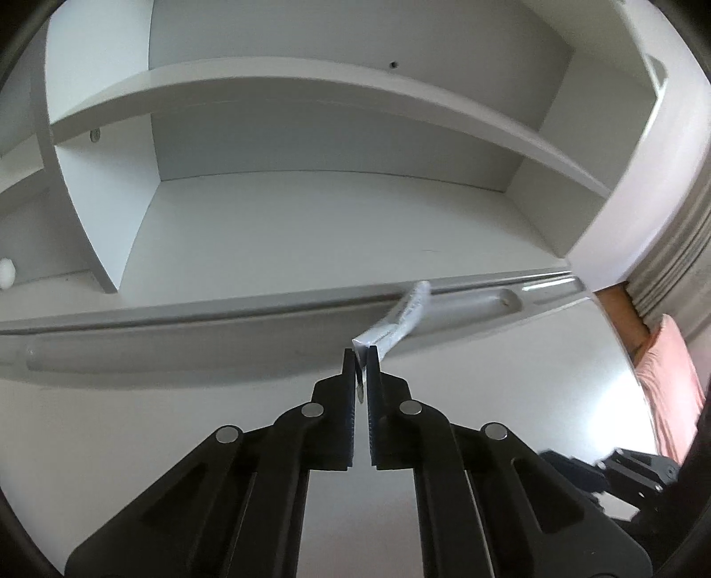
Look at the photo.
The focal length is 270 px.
The nearer to the camera, of the surface at (560,195) and the surface at (260,392), is the surface at (260,392).
Taking depth into account, the surface at (560,195) and the surface at (560,175) are 3.3 centimetres apart.
From the viewpoint of this photo, the surface at (560,175) is 31.2 centimetres away.
The distance from the surface at (312,360) to the surface at (545,356) is 19.7 centimetres.
